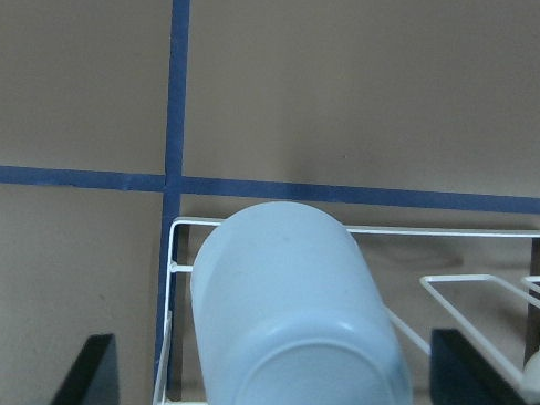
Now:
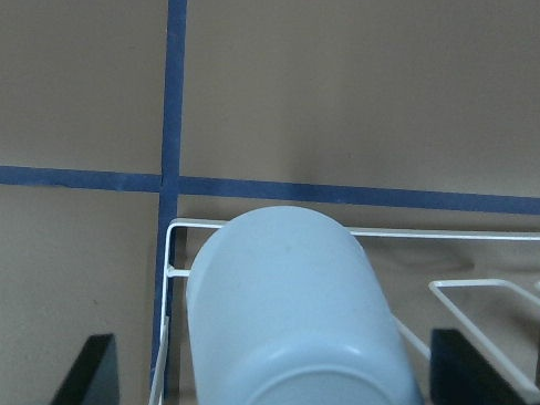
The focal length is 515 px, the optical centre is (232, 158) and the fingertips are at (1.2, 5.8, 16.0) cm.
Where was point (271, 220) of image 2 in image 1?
[270, 214]
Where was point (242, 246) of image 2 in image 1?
[243, 237]
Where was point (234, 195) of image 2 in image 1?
[234, 194]
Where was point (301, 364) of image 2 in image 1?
[298, 338]
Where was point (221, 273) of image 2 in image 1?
[224, 262]
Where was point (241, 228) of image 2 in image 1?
[241, 222]
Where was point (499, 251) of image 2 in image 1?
[487, 248]
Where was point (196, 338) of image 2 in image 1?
[200, 322]
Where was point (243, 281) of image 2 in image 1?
[245, 268]
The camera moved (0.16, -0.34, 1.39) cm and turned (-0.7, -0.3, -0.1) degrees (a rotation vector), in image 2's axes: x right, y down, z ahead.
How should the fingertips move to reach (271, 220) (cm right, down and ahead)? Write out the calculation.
Match in image 1: (270, 214)
Lens distortion: small, but the point shifts too little to triangulate reliably
Depth ≈ 18.4 cm
Right of the camera = (x − centre x) × depth / focal length = (271 − 232) × 18.4 / 515 = 1.4 cm
Down from the camera = (y − centre y) × depth / focal length = (220 − 158) × 18.4 / 515 = 2.2 cm
From the fingertips = (right, down, depth) − fingertips = (1.4, 2.2, 18.4) − (1.2, 5.8, 16.0) = (0.2, -3.6, 2.4) cm
Between the fingers? no
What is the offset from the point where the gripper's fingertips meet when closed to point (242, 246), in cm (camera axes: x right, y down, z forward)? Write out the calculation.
Match in image 1: (243, 237)
Lens distortion: small
Without the rotation = (243, 237) rotated by (0.7, 0.3, 0.1) degrees = (246, 231)
Parallax in y = 231 − 246 = -15 px
Pixels from centre = 231 − 158 = 73 px
Depth = (focal length × move down − pixels from centre × move ahead) / parallax = (515 × (-0.34) − 73 × 1.39) / (-15) = (-175.1 − 101.47) / (-15) = -276.57 / (-15) = 18.4 cm
Right of the camera = (x − centre x) × depth / focal length = (242 − 232) × 18.4 / 515 = 0.4 cm
Down from the camera = (y − centre y) × depth / focal length = (246 − 158) × 18.4 / 515 = 3.1 cm
From the fingertips = (right, down, depth) − fingertips = (0.4, 3.1, 18.4) − (1.2, 5.8, 16.0) = (-0.8, -2.7, 2.4) cm
Between the fingers? no
